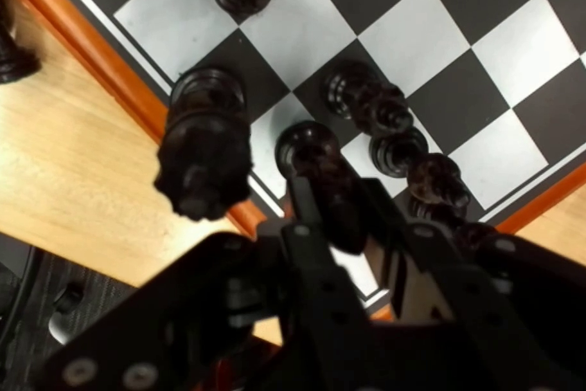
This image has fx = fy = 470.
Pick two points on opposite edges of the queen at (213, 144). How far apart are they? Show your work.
Actual span ≈ 2.5 cm
Opposite edges: (162, 139), (250, 149)
Apparent span = √((250 - 162)² + (149 - 139)²) = 89 px
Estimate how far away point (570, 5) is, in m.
0.224
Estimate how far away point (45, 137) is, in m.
0.248
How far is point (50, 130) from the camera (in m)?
0.246
